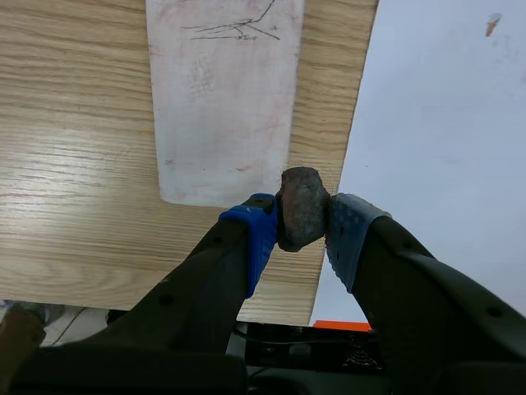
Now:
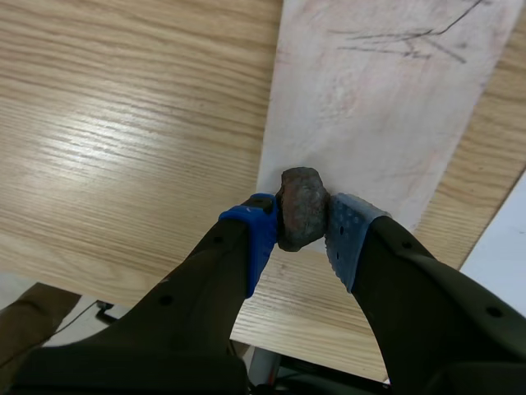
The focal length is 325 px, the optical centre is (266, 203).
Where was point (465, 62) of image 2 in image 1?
[280, 39]
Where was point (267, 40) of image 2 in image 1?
[145, 42]
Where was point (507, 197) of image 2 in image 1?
[348, 139]
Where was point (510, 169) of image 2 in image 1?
[344, 117]
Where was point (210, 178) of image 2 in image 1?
[123, 161]
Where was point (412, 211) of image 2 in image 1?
[279, 158]
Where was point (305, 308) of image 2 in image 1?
hidden
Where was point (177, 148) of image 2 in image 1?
[90, 139]
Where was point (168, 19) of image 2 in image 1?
[64, 33]
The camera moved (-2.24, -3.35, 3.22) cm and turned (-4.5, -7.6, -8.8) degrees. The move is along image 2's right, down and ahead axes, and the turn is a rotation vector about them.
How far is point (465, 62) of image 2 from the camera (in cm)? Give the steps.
In image 1: (280, 39)
Lens distortion: small
With the camera's turn undone = (280, 39) rotated by (4.5, 7.6, 8.8) degrees = (354, 10)
Shift in x = 354 - 465 = -111 px
Pixels from centre = 354 - 266 = 88 px
Depth = (focal length * move right - pixels from centre * move ahead) / shift = (325 * (-2.24) - 88 * 3.22) / (-111) = (-728 - 283.36) / (-111) = -1011.36 / (-111) = 9.1 cm
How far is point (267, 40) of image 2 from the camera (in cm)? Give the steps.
In image 1: (145, 42)
Lens distortion: small
With the camera's turn undone = (145, 42) rotated by (4.5, 7.6, 8.8) degrees = (215, 2)
Shift in x = 215 - 267 = -52 px
Pixels from centre = 215 - 266 = -51 px
Depth = (focal length * move right - pixels from centre * move ahead) / shift = (325 * (-2.24) - (-51) * 3.22) / (-52) = (-728 - (-164.22)) / (-52) = -563.78 / (-52) = 10.8 cm
